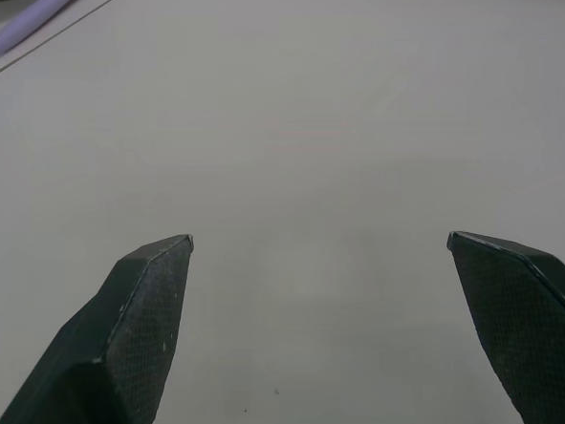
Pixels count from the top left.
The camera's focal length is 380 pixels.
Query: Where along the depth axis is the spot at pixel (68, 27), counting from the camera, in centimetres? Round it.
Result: 27 centimetres
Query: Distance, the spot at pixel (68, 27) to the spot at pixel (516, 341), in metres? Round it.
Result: 0.33 metres
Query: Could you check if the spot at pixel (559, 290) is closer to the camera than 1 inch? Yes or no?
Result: no
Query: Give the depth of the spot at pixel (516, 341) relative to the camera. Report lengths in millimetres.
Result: 73 millimetres
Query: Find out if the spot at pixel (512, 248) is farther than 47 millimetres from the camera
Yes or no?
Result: yes
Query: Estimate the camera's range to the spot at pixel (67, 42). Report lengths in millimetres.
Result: 270 millimetres
